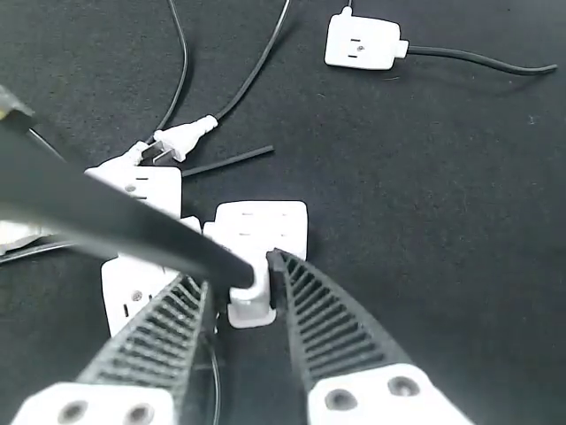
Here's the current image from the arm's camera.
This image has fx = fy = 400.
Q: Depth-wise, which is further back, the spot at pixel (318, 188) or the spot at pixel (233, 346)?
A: The spot at pixel (318, 188)
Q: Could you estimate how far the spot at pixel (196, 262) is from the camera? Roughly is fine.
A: 9 centimeters
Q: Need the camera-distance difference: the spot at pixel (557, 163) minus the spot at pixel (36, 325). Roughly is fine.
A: 6 centimeters
